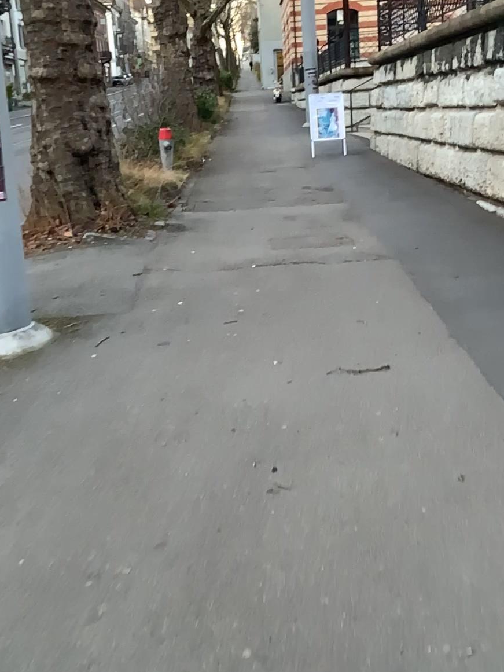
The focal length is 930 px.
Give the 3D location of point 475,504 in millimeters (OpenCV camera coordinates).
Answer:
(771, 581, 3268)

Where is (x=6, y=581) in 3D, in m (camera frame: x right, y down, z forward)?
(-0.79, 0.79, 3.00)

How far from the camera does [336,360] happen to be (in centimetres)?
486

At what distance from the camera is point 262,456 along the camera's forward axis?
149 inches

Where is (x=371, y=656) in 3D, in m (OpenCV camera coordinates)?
(0.31, 0.84, 2.49)

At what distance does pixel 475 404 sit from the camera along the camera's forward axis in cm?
417

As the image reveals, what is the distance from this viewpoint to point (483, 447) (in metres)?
3.72

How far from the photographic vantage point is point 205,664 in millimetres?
2508

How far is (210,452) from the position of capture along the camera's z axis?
152 inches

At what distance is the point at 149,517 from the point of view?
334cm

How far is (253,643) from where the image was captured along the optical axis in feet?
8.48

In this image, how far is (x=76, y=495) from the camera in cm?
356
